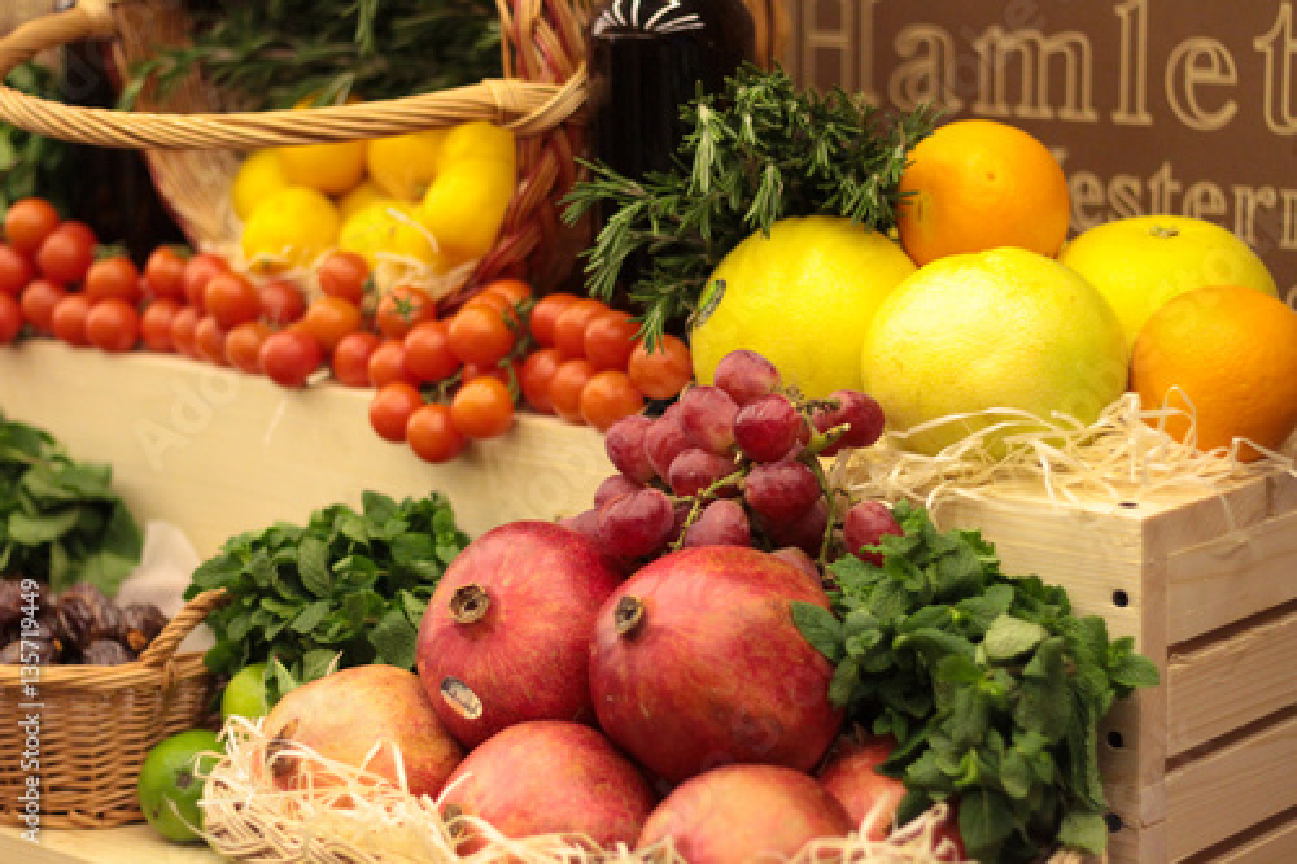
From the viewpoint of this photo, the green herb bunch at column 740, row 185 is forty-five inches away.
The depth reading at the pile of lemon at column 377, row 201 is fifty-seven inches.
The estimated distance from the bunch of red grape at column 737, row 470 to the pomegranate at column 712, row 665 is four inches.
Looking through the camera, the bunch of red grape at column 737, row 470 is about forty inches away.
